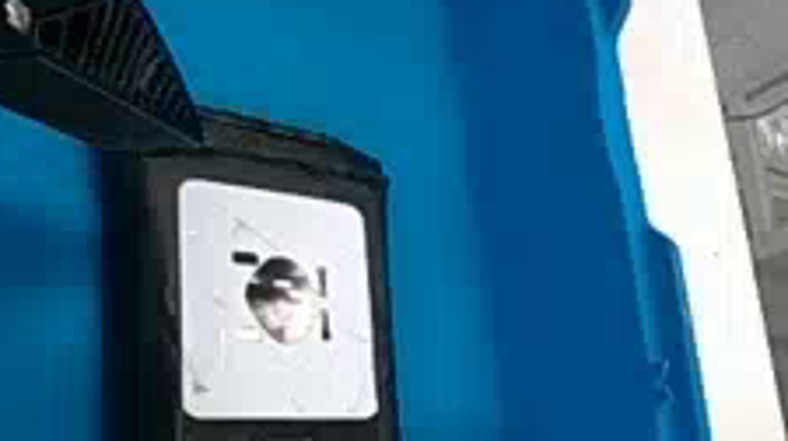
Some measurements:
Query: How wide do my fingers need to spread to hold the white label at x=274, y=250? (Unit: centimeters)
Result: 5.3 cm
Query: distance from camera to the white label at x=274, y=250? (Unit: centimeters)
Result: 21.4 cm
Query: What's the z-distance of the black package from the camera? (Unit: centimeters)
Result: 20.1 cm
